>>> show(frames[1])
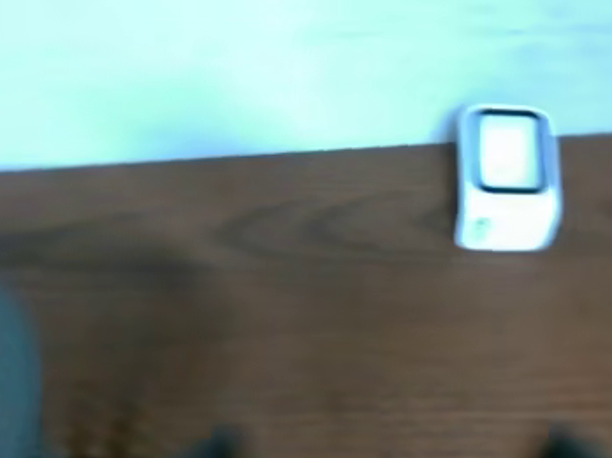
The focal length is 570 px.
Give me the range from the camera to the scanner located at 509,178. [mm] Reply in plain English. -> Estimated at 500mm.
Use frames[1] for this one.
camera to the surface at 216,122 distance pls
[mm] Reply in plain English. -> 576mm, roughly.
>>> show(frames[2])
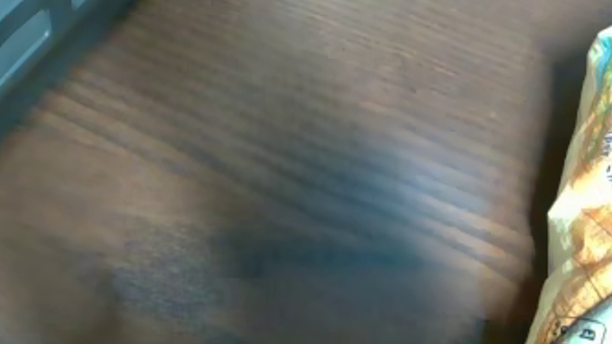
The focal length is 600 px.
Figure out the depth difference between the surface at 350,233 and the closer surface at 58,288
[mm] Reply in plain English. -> The surface at 350,233 is 29mm farther back.
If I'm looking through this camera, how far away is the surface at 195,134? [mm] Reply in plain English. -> I'd say 196mm.
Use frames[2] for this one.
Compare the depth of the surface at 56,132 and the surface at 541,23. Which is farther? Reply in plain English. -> Farther: the surface at 541,23
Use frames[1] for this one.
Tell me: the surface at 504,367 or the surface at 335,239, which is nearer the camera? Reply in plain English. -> The surface at 504,367 is nearer the lens.
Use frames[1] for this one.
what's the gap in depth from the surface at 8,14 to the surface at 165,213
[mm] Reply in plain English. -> Looks like 97mm.
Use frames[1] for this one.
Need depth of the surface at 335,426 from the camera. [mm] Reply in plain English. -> Around 450mm.
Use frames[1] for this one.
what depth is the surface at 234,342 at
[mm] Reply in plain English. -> The depth is 497mm.
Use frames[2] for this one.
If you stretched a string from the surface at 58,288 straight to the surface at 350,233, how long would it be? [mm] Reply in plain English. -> I get 92mm.
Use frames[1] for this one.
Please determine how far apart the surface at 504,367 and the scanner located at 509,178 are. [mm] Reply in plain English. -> Best guess: 169mm.
